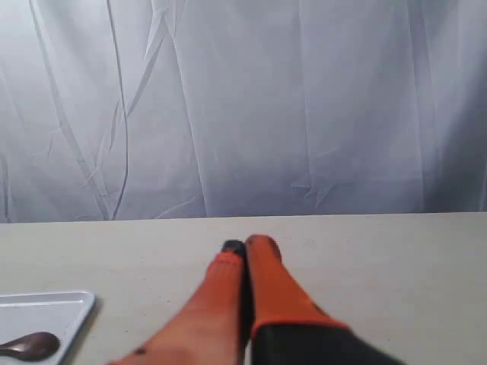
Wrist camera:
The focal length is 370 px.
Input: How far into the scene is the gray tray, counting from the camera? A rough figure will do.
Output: Maybe 21 inches.
